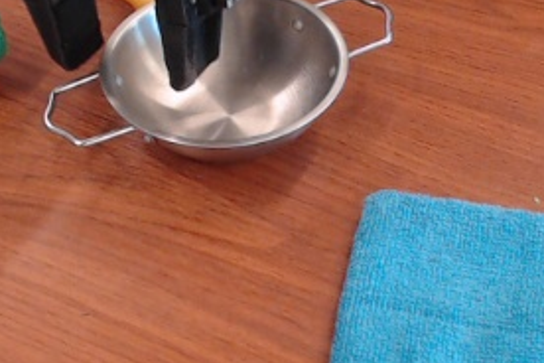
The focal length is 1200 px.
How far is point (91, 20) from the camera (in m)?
0.505
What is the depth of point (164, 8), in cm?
45.1
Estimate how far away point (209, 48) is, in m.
0.486
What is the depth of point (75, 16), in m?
0.494
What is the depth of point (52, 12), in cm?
47.8
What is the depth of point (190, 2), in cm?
44.6
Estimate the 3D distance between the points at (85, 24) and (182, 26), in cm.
6.8
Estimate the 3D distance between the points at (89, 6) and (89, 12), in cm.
0.3
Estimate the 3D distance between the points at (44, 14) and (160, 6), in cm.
5.8
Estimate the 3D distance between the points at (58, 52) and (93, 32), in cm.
2.2
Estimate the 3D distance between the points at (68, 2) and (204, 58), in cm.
6.0
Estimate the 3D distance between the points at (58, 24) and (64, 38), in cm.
0.8
